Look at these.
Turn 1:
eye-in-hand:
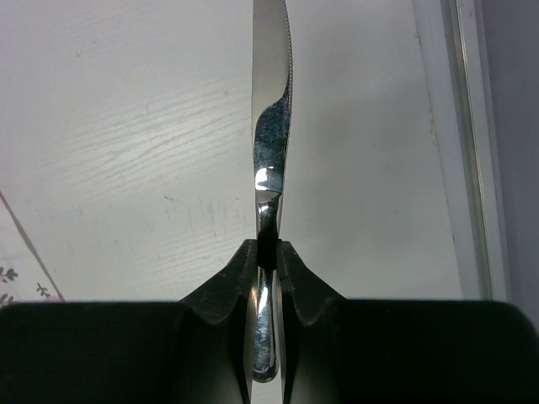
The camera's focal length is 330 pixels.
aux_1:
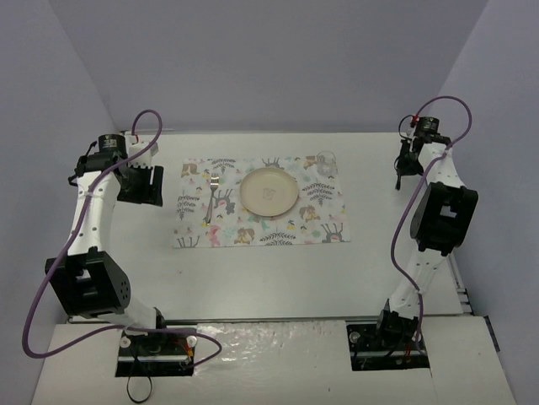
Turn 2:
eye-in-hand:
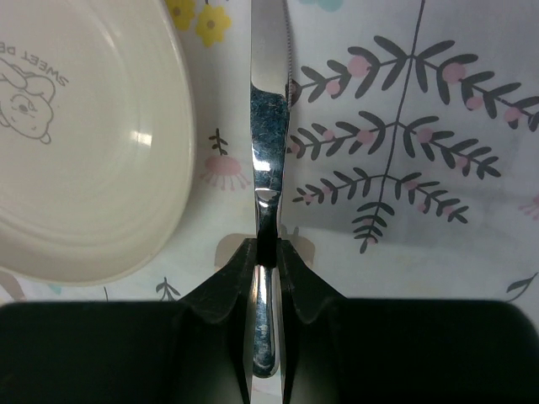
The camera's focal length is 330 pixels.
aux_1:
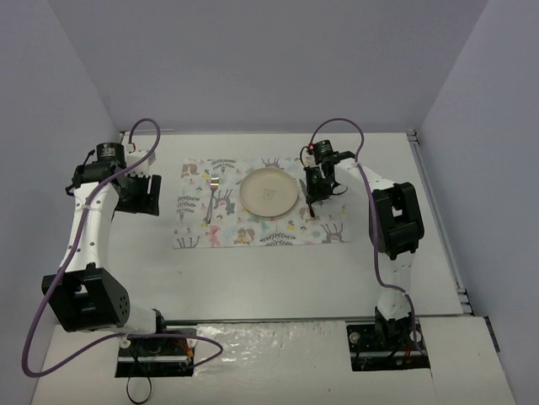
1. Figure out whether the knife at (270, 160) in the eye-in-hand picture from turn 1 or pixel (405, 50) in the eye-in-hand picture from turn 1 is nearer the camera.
The knife at (270, 160) in the eye-in-hand picture from turn 1.
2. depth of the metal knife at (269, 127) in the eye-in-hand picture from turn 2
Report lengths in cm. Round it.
13cm.
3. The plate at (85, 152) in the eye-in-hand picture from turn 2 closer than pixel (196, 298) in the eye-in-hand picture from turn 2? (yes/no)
No.
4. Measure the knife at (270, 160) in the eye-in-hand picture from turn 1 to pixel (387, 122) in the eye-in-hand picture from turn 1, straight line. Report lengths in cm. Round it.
11cm.
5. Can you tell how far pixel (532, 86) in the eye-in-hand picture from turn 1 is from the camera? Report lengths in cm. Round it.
20cm.
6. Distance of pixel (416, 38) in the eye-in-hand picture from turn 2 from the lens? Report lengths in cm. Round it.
12cm.
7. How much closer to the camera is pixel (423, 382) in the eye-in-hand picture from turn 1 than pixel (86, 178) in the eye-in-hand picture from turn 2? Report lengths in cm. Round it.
15cm.
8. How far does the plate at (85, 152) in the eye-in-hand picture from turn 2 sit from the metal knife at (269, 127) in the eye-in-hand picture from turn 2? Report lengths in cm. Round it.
10cm.
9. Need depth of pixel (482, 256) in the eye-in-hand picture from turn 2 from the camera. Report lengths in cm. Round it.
15cm.
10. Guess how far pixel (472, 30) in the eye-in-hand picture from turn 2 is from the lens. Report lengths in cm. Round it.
11cm.
